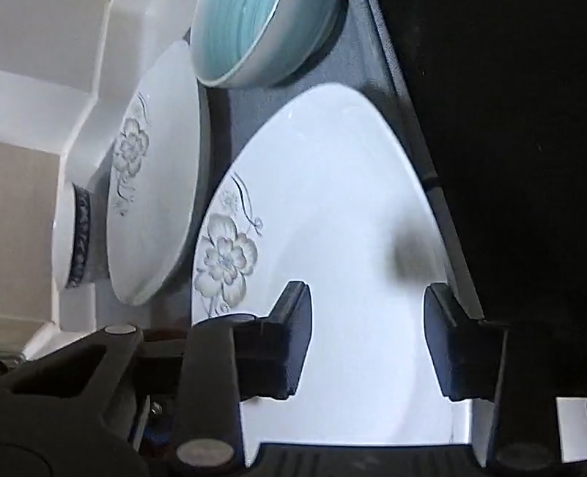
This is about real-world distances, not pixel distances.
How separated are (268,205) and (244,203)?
0.072 feet

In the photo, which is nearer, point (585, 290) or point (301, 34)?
point (585, 290)

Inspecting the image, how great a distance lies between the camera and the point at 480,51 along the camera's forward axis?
0.21m

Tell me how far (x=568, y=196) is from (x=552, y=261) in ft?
0.08

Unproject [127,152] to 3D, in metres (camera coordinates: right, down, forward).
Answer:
(-0.159, -0.079, 0.509)

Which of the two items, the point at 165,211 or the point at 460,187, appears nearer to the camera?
the point at 460,187

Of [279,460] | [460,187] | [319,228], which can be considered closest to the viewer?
[279,460]

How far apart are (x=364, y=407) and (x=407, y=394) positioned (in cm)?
2.7

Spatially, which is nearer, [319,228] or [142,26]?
[319,228]

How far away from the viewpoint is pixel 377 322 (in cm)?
22.5

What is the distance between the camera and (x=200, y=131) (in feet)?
1.17

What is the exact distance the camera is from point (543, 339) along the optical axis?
0.282 ft

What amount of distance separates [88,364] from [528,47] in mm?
183

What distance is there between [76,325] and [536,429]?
0.63 meters

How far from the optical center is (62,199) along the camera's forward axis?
57.9cm

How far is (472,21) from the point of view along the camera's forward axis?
21.1cm

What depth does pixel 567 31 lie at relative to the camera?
0.17m

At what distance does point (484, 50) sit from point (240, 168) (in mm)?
147

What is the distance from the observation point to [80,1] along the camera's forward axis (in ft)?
1.93

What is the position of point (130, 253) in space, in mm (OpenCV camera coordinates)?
(-144, 15, 475)

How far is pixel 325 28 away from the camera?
0.911 feet

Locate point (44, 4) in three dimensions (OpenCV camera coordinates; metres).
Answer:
(-0.298, -0.257, 0.556)

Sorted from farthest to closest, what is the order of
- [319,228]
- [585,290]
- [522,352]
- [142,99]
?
[142,99] → [319,228] → [585,290] → [522,352]
